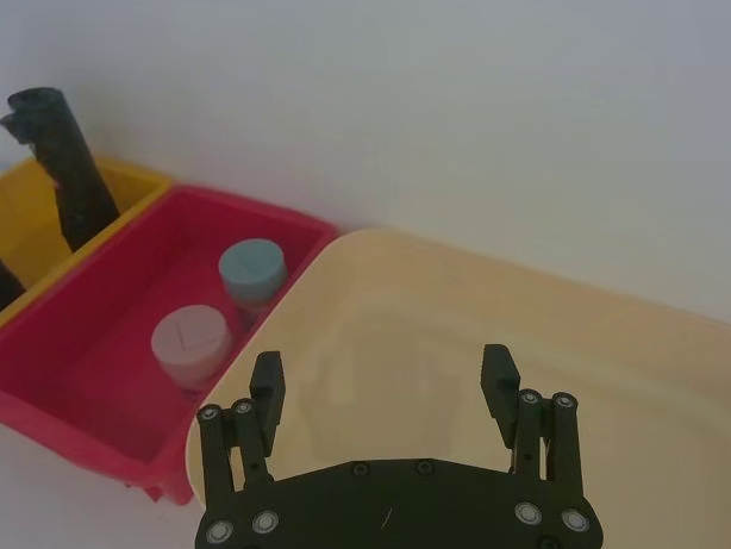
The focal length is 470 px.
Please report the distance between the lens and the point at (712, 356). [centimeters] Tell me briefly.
The camera sees the point at (712, 356) at a depth of 33.4 cm.

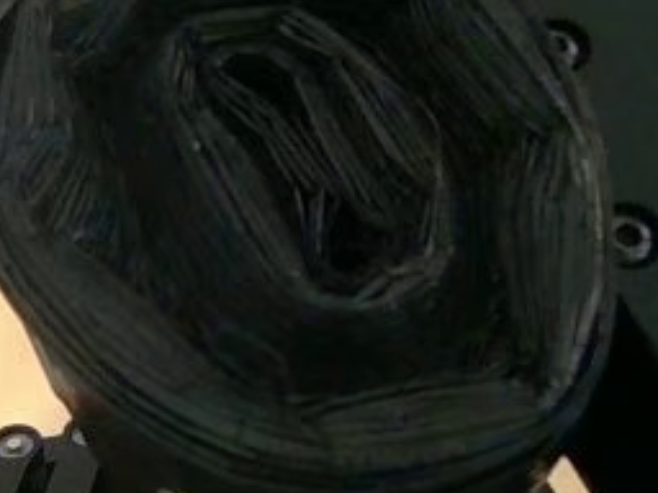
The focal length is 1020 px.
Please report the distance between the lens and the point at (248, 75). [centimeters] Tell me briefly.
The camera sees the point at (248, 75) at a depth of 9.6 cm.

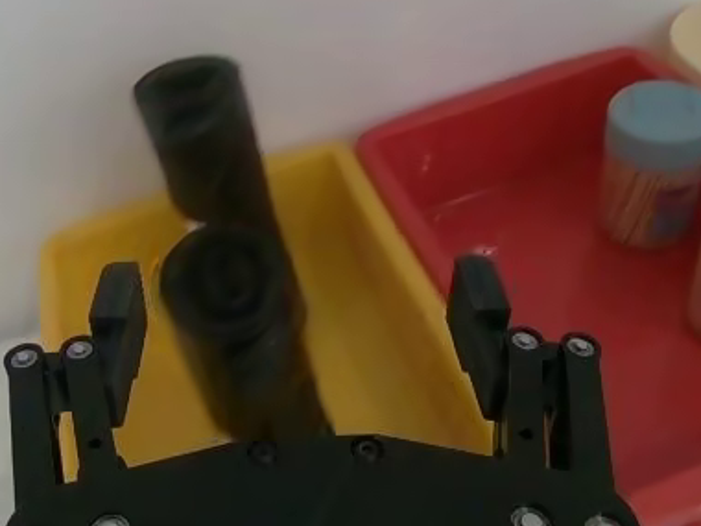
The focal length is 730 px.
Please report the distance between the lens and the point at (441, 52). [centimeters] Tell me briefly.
The camera sees the point at (441, 52) at a depth of 40.3 cm.

